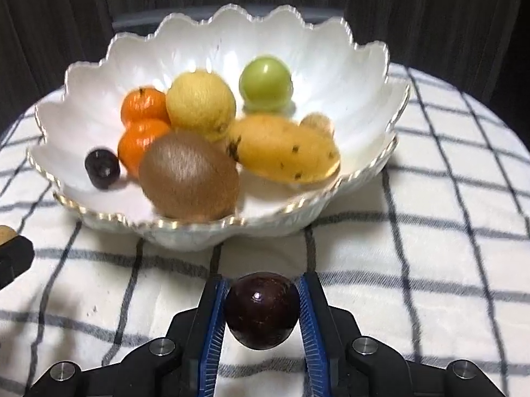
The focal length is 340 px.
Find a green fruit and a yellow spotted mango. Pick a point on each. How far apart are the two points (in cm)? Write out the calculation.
Green fruit: pixel (265, 83), depth ~ 26.6 cm
Yellow spotted mango: pixel (284, 147), depth ~ 19.9 cm
Offset in the image plane ~ 6.5 cm
Depth offset = 26.6 - 19.9 = 6.7 cm
Distance = sqrt(offset in the image plane**2 + depth offset**2) = sqrt(6.5**2 + 6.7**2) = 9.3 cm
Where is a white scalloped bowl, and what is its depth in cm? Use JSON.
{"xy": [81, 103], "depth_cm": 26.8}
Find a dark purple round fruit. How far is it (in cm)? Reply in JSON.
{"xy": [261, 312], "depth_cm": 10.5}
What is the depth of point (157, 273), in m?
0.205
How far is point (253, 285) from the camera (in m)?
0.111
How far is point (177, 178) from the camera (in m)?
0.190
